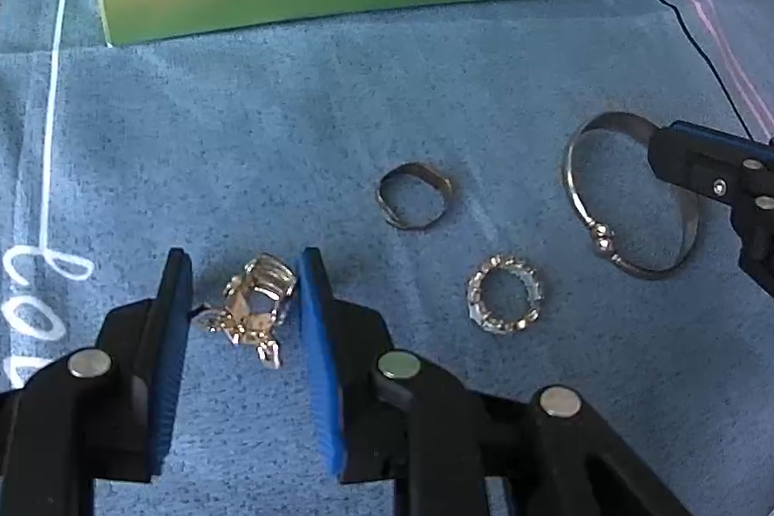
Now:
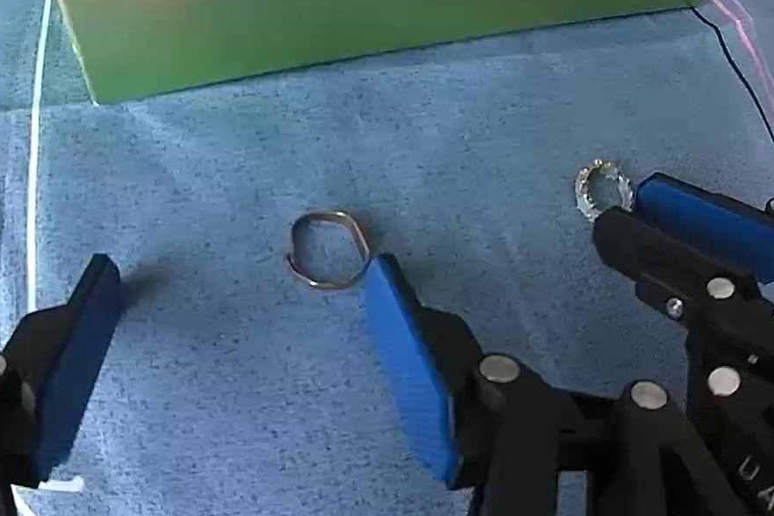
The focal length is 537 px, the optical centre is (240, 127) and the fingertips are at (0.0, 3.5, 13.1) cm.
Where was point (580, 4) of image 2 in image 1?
out of view
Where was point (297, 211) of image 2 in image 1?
[280, 128]
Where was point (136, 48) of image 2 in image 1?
out of view
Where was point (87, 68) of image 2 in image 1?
[107, 13]
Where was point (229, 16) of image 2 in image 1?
out of view
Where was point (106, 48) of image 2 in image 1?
out of view
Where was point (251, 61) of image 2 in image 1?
[245, 14]
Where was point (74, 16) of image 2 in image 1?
out of view
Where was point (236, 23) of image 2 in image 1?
out of view
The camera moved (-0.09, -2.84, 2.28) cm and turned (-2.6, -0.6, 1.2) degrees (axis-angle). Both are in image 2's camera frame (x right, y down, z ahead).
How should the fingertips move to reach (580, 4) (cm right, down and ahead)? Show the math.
In image 1: out of view, so can't triangulate
Depth ≈ 16.6 cm
Right of the camera ≈ 12.6 cm
Down from the camera ≈ -4.5 cm
From the fingertips = (right, down, depth) − fingertips = (12.6, -4.5, 16.6) − (0.0, 3.5, 13.1) = (12.6, -8.0, 3.5) cm
Between the fingers? no
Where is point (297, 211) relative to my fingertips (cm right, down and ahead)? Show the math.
In image 1: (280, 128)
Lens distortion: small
With the camera's turn undone = (280, 128) rotated by (2.6, 0.6, -1.2) degrees = (285, 103)
Parallax in y = 103 − 211 = -108 px
Pixels from centre = 103 − 127 = -24 px
Depth = (focal length × move down − pixels from centre × move ahead) ÷ parallax = (537 × (-2.84) − (-24) × 2.28) ÷ (-108) = (-1525.08 − (-54.72)) ÷ (-108) = -1470.36 ÷ (-108) = 13.6 cm
Right of the camera = (x − centre x) × depth ÷ focal length = (297 − 240) × 13.6 ÷ 537 = 1.4 cm
Down from the camera = (y − centre y) × depth ÷ focal length = (211 − 127) × 13.6 ÷ 537 = 2.1 cm
From the fingertips = (right, down, depth) − fingertips = (1.4, 2.1, 13.6) − (0.0, 3.5, 13.1) = (1.4, -1.4, 0.5) cm
Between the fingers? maybe
